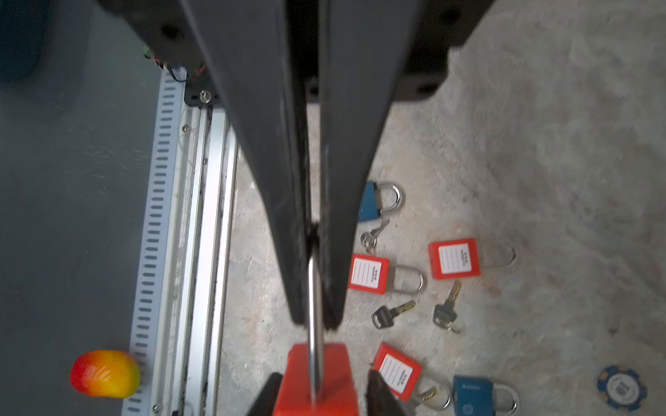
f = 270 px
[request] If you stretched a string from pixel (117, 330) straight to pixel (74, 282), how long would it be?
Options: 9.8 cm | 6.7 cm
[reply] 9.8 cm
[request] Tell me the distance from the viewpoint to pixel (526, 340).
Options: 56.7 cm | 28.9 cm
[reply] 28.9 cm
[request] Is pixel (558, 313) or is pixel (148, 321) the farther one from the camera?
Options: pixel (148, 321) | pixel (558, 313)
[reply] pixel (148, 321)
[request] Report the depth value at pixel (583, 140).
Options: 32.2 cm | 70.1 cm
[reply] 32.2 cm
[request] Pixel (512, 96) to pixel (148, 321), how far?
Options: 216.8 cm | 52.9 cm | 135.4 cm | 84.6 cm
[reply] 52.9 cm
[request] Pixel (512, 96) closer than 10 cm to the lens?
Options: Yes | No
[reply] No
